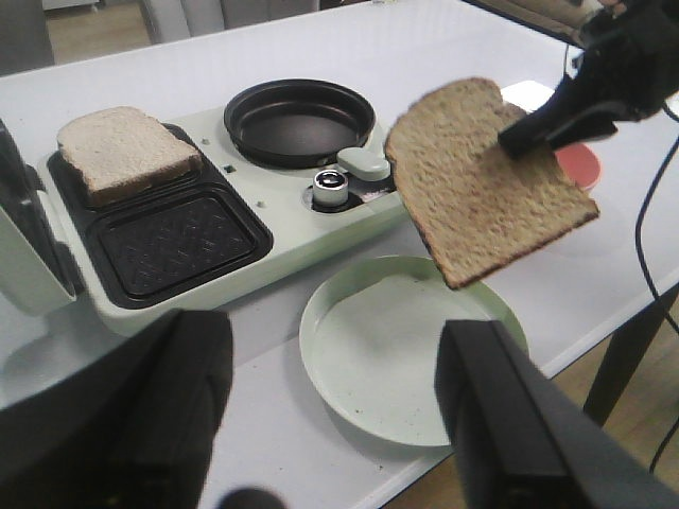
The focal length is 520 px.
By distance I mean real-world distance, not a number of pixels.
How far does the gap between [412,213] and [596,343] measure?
0.225 m

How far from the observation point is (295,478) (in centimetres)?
35.9

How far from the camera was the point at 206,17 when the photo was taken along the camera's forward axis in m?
1.356

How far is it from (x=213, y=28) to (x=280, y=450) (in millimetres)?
1261

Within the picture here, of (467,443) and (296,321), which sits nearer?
(467,443)

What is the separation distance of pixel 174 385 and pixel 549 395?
0.203 feet

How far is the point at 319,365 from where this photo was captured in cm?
41.8

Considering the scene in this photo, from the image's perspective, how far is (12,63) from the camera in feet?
4.442

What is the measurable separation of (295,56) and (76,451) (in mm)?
874

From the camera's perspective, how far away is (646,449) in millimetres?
1212

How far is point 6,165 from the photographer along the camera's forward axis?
38.0cm

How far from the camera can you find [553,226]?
331 mm

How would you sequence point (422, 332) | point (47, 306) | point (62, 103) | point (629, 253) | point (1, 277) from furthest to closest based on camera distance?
point (62, 103) → point (629, 253) → point (422, 332) → point (47, 306) → point (1, 277)

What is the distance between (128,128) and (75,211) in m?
0.119

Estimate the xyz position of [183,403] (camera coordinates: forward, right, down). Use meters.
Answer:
(0.084, -0.025, 0.028)

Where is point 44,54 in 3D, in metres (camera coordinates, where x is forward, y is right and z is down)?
(1.343, -0.758, -0.452)

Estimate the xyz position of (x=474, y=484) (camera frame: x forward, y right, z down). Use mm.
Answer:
(85, 22, 41)

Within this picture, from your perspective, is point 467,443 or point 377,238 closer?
point 467,443

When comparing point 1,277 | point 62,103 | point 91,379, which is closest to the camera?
point 91,379

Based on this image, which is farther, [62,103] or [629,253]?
[62,103]

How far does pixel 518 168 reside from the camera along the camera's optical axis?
34.5 centimetres

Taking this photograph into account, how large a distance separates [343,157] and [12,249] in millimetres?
277

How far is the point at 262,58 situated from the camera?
86.7 cm
